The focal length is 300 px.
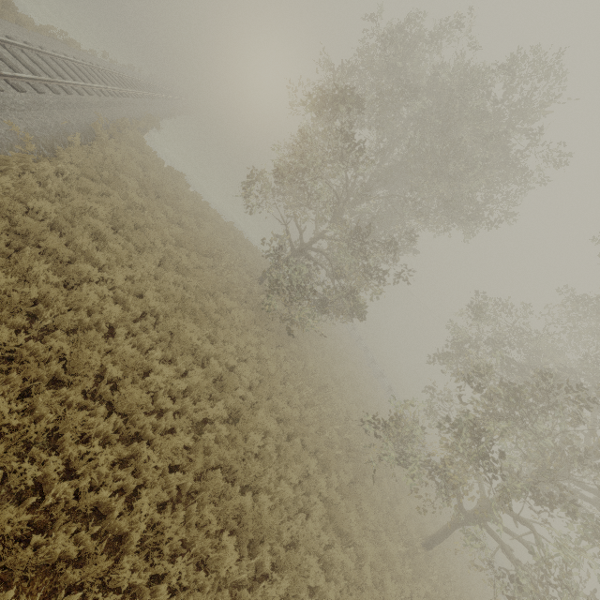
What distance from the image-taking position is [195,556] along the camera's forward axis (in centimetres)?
575

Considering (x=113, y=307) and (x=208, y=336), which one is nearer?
(x=113, y=307)

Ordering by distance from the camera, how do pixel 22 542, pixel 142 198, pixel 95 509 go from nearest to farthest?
pixel 22 542
pixel 95 509
pixel 142 198

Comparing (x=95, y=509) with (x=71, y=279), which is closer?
(x=95, y=509)

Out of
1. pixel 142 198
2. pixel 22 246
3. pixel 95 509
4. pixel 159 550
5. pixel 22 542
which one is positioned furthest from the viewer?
pixel 142 198

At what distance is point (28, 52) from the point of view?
12.9 m

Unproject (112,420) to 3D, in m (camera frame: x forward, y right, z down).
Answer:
(5.88, -3.66, 2.36)

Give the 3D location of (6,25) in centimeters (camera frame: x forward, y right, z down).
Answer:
(1338, -1310, -1223)

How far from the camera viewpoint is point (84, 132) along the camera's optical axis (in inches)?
511

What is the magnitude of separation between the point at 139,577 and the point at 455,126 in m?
18.7

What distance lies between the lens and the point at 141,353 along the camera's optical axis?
788 cm

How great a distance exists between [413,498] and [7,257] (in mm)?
20721

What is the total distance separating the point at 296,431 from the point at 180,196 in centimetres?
1484

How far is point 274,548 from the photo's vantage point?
697cm

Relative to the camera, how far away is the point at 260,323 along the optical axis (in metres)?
14.9

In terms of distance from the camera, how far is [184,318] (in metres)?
10.5

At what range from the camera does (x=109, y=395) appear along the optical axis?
6258mm

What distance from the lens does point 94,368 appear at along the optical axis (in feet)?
21.0

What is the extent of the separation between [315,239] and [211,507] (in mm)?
14965

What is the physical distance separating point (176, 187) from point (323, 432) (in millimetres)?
16720

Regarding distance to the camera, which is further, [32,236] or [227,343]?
[227,343]

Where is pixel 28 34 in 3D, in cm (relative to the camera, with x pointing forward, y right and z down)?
(1492, -1350, -1322)

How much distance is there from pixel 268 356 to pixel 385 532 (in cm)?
841
